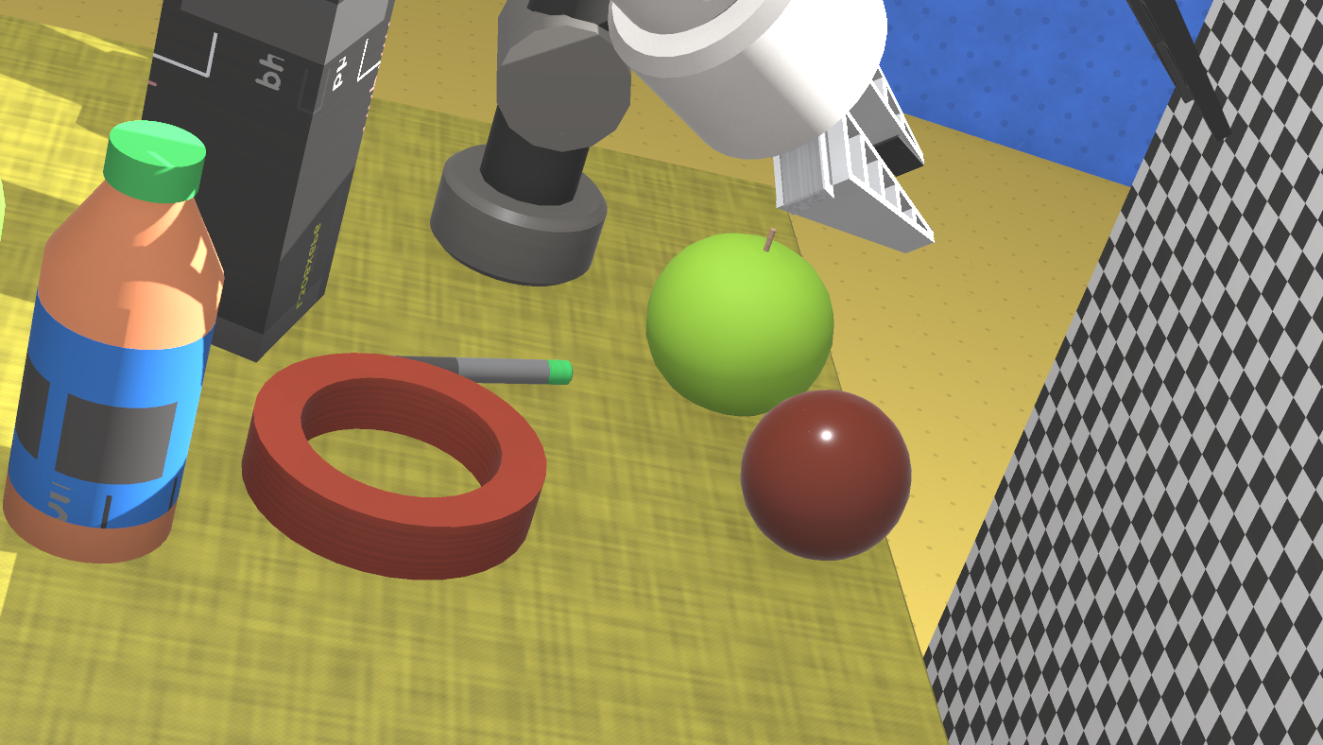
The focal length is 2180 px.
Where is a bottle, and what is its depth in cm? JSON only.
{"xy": [116, 355], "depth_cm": 69.0}
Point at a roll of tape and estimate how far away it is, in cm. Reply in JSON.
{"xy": [377, 516], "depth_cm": 75.9}
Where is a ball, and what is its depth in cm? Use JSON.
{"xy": [826, 475], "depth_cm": 81.7}
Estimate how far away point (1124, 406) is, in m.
1.141
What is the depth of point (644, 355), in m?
0.959
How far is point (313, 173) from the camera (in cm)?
83.9
